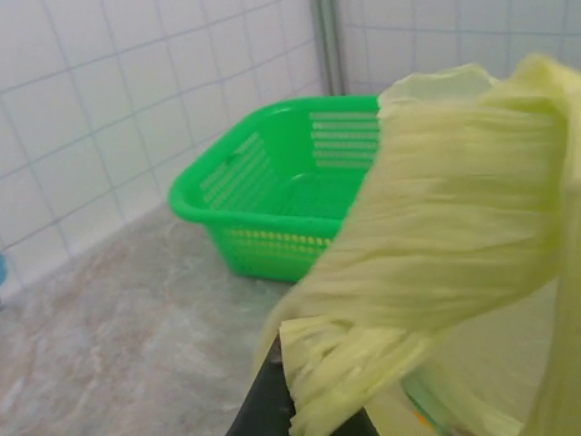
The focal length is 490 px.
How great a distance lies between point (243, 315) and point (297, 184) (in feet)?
0.721

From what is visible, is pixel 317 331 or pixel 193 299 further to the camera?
pixel 193 299

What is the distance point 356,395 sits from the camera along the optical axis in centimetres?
7.0

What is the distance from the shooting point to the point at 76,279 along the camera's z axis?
21.05 inches

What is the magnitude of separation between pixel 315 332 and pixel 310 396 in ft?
0.069

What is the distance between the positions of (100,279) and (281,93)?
0.434 m

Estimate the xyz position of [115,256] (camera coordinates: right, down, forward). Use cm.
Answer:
(-19.7, 4.3, 55.6)

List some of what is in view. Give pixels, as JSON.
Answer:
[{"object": "handle strip", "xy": [459, 224]}]

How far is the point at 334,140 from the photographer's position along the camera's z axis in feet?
1.970

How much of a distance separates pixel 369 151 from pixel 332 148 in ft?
0.152

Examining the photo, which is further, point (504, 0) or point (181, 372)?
point (504, 0)

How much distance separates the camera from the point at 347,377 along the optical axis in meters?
0.075

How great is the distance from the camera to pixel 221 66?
27.53 inches

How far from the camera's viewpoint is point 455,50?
28.17 inches

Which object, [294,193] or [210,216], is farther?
[294,193]

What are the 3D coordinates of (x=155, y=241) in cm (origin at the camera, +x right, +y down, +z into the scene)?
(-15.6, 2.7, 57.0)

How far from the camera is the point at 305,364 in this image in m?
0.079

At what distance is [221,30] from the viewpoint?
68.2 cm
